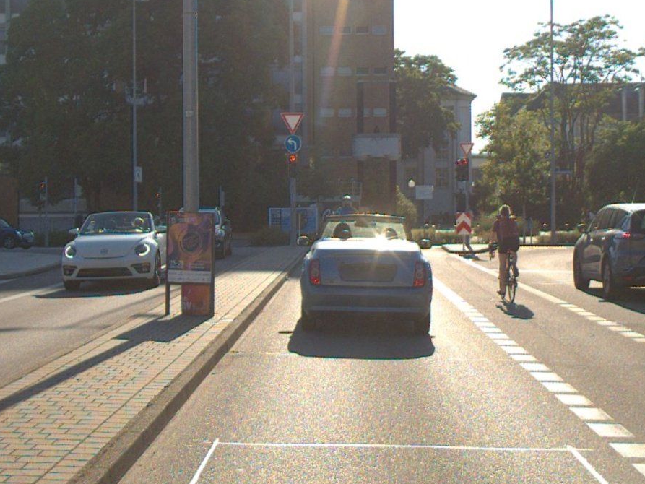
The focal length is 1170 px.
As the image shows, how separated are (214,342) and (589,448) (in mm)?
5187

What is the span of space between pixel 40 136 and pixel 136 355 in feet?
218

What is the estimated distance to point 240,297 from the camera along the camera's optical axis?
700 inches

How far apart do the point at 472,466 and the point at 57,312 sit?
35.9ft

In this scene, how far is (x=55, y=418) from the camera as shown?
25.0ft

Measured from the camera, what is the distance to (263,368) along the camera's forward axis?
11123 millimetres

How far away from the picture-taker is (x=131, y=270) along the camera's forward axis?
22.1 metres

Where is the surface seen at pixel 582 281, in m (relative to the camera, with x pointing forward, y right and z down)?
(23.62, 5.25, 0.76)

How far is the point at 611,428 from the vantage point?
27.2ft

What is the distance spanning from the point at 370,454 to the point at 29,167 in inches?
2776

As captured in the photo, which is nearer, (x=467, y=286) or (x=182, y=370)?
(x=182, y=370)

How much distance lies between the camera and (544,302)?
19.3 meters

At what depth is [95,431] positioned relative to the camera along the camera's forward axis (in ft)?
23.8

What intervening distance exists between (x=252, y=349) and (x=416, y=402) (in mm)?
3354

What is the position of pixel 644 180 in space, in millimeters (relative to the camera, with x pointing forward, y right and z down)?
(69794, 19292, -3472)

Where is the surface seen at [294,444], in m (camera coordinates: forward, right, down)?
(7.66, -0.19, 1.26)

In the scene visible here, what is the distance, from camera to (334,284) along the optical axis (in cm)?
1400

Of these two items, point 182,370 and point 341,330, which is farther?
point 341,330

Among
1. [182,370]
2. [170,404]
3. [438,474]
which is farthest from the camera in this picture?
[182,370]

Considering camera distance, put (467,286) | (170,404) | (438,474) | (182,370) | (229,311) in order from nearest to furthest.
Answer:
(438,474), (170,404), (182,370), (229,311), (467,286)

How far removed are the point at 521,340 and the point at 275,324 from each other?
325cm

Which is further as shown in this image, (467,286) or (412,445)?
(467,286)

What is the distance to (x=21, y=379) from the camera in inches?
362
